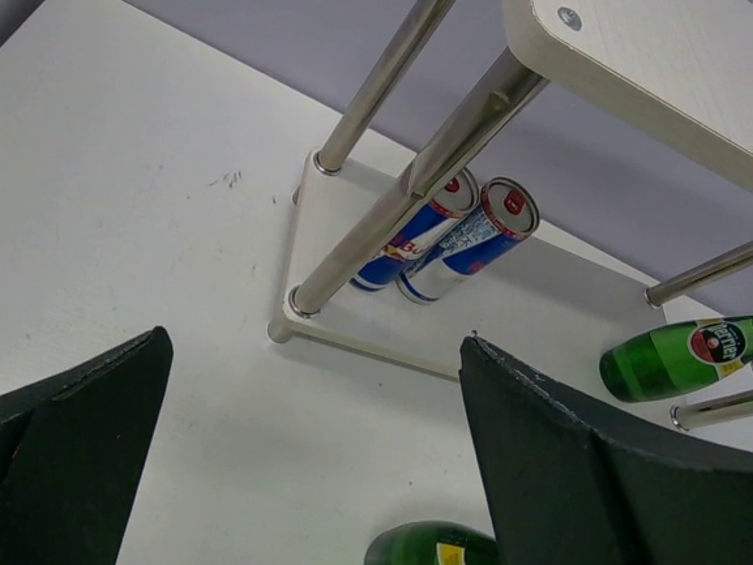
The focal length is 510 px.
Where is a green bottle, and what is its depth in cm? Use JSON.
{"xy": [679, 359], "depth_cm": 47.9}
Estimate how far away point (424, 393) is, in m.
0.516
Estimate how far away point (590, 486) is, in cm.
7.4
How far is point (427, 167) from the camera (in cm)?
27.7
